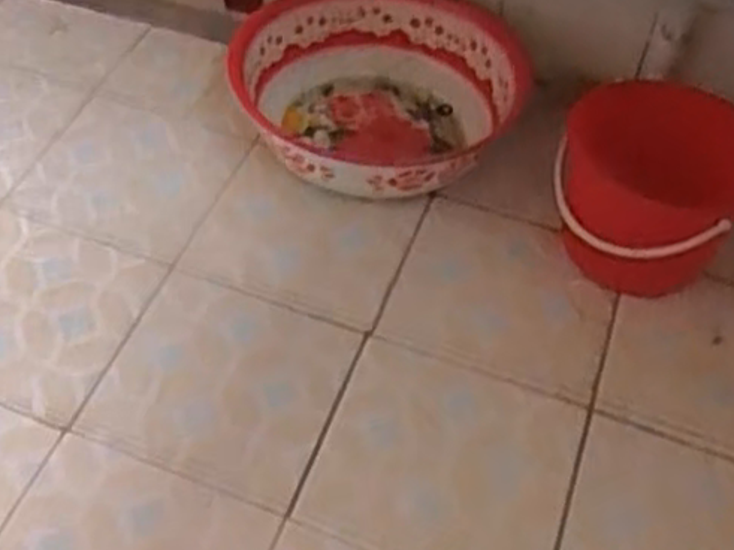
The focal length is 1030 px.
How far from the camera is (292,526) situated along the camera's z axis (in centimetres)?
102.5

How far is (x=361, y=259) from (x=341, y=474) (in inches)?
10.74

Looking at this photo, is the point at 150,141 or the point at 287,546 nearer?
the point at 287,546

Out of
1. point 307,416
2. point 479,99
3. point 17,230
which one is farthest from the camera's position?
point 479,99

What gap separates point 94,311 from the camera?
113.9 cm

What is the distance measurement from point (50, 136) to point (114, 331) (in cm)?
36.4

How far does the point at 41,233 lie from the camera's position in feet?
3.97

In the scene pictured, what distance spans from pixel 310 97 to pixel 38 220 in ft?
1.39

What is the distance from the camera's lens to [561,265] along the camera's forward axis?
1.26 metres

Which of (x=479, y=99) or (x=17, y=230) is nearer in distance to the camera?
(x=17, y=230)

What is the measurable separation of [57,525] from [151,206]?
426 millimetres

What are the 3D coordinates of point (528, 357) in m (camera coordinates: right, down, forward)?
(0.171, 0.088, 1.163)

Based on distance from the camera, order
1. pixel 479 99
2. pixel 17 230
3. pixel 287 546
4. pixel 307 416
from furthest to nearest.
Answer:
pixel 479 99 > pixel 17 230 > pixel 307 416 > pixel 287 546

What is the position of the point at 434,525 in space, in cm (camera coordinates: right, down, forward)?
(6.0, 24.0, 103.2)

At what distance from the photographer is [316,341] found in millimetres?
1173

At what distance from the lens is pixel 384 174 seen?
4.079ft

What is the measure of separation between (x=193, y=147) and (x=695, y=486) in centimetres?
70.9

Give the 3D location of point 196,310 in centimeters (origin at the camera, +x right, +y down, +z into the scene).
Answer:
(-20.0, 4.0, 118.1)

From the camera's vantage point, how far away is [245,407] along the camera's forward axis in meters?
1.11

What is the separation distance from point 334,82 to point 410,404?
52.8cm

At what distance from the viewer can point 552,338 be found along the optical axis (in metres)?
1.19

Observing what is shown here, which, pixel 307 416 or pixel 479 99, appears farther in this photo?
pixel 479 99

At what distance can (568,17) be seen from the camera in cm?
143.2
